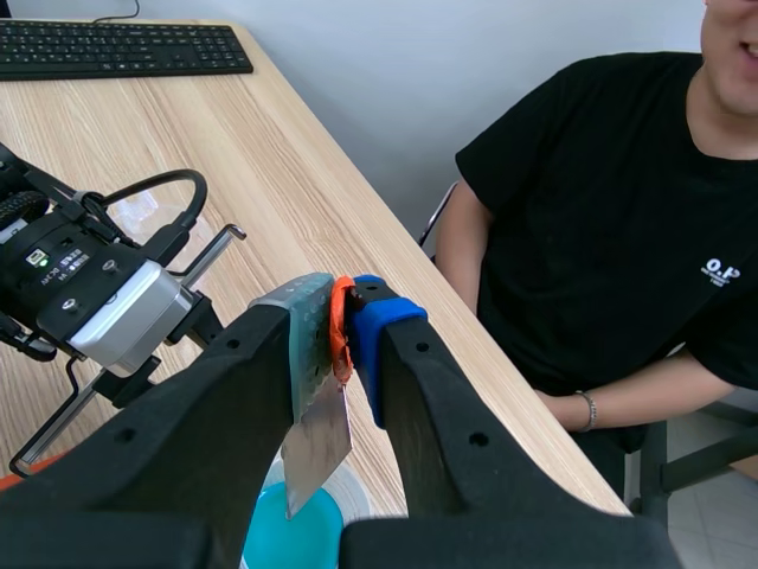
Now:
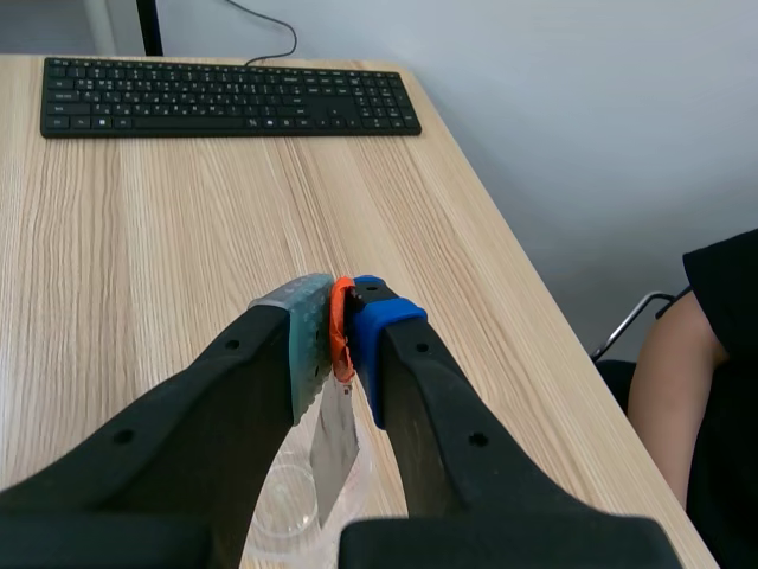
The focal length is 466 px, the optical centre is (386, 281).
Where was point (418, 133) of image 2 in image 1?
[251, 71]
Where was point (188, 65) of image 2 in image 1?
[40, 23]
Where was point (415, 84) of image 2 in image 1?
[245, 34]
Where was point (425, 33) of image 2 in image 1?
out of view
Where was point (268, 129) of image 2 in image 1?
[121, 71]
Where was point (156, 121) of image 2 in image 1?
[19, 67]
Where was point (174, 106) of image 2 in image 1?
[33, 55]
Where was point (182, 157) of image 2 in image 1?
[49, 94]
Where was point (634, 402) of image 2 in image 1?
[438, 253]
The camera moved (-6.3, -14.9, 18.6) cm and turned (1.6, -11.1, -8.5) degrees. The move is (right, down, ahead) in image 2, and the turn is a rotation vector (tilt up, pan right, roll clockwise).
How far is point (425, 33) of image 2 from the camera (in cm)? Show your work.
In image 1: out of view, so can't triangulate
Estimated depth ≈ 64.4 cm
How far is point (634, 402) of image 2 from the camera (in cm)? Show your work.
In image 1: (438, 253)
Lens distortion: small
With the camera's turn undone = (438, 253) rotated by (-1.6, 11.1, 8.5) degrees = (535, 280)
Parallax in y = 280 - 402 = -122 px
Pixels from centre = 280 - 281 = -1 px
Depth = (focal length * move down - pixels from centre * move ahead) / parallax = (466 * (-14.9) - (-1) * 18.6) / (-122) = (-6943.4 - (-18.6)) / (-122) = -6924.8 / (-122) = 56.8 cm
